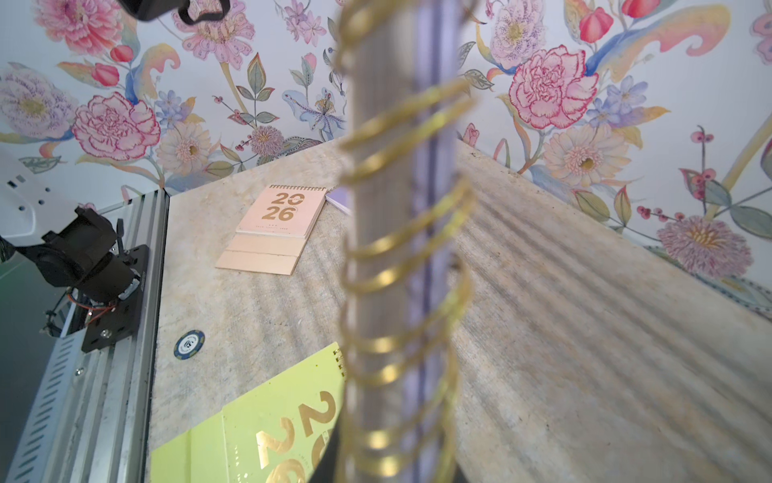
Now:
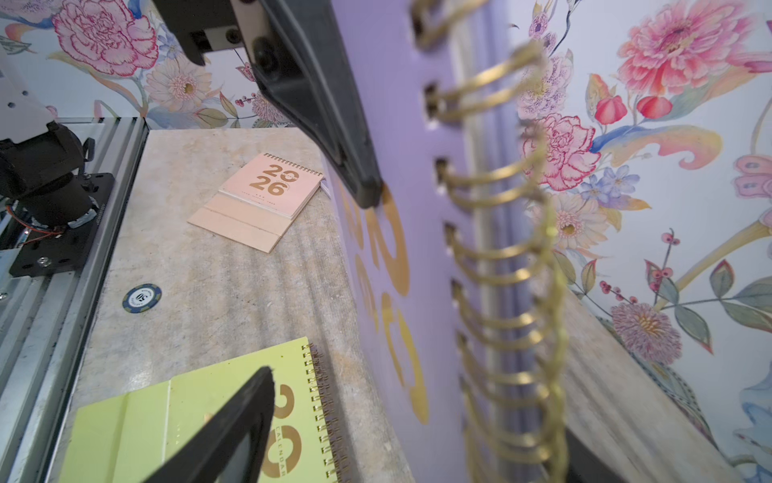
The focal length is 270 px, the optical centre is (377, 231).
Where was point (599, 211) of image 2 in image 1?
[614, 134]
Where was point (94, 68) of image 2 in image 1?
[113, 159]
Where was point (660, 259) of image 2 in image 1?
[697, 163]
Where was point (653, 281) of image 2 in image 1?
[696, 189]
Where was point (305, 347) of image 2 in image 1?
[337, 351]
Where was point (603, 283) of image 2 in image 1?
[641, 208]
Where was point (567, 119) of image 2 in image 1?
[553, 52]
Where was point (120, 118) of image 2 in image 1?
[144, 195]
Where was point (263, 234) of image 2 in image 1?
[282, 259]
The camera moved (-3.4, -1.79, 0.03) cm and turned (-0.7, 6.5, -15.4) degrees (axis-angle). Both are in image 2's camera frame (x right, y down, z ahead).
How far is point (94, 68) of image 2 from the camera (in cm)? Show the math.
Match in image 1: (113, 159)
Lens distortion: small, but non-square pixels can throw off triangulation
Depth ~ 57.1 cm
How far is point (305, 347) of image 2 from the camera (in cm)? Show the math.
Match in image 1: (337, 351)
Lens distortion: small, but non-square pixels can throw off triangulation
Depth ~ 31.8 cm
